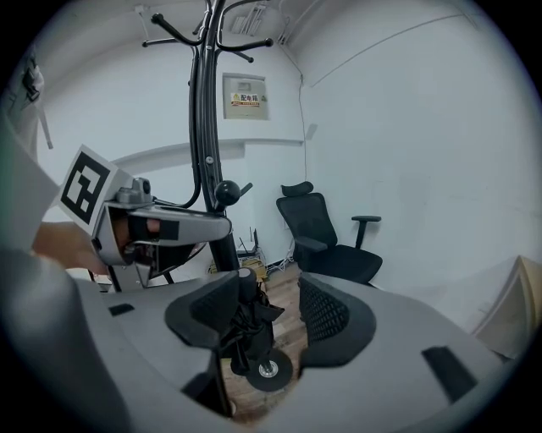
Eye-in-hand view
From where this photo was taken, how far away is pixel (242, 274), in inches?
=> about 7.9 in
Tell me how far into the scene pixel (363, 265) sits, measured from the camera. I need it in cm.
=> about 71.7 cm
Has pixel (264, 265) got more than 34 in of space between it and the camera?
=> yes
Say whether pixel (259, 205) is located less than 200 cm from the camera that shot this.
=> yes
